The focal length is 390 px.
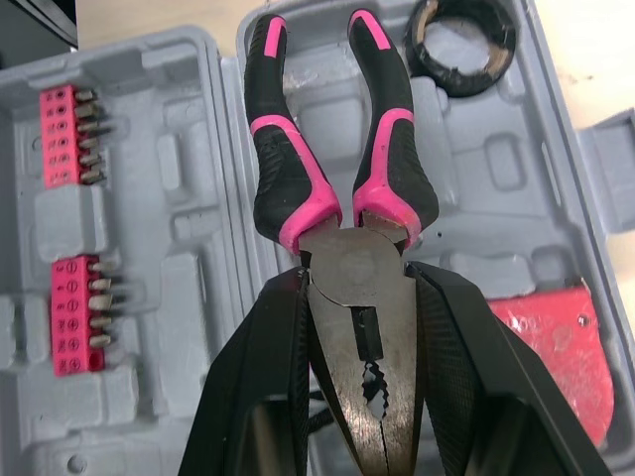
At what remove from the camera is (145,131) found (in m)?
0.177

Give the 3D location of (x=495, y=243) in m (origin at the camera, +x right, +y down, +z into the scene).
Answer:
(0.069, 0.002, 0.152)

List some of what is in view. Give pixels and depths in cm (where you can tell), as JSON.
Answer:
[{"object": "steel pliers", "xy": [337, 249], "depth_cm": 9.1}, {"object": "tape measure", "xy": [556, 338], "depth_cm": 13.5}, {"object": "ring-shaped tape roll", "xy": [466, 86]}]

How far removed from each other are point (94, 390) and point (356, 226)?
12.6cm

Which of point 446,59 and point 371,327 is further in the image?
point 446,59

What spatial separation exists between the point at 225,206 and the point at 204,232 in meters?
0.016

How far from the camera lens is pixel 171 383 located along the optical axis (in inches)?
5.87

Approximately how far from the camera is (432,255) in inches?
6.08

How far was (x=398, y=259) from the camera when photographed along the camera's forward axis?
0.292ft

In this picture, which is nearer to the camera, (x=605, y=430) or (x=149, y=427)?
(x=605, y=430)

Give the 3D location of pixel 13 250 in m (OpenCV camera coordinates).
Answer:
(-0.137, 0.005, 0.170)

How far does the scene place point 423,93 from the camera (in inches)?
6.35

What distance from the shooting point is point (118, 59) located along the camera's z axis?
171 millimetres

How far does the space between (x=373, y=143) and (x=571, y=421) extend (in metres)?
0.080

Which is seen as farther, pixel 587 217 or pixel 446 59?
pixel 446 59

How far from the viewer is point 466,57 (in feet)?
0.541

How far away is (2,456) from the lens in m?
0.154

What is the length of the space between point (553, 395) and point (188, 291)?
5.09 inches
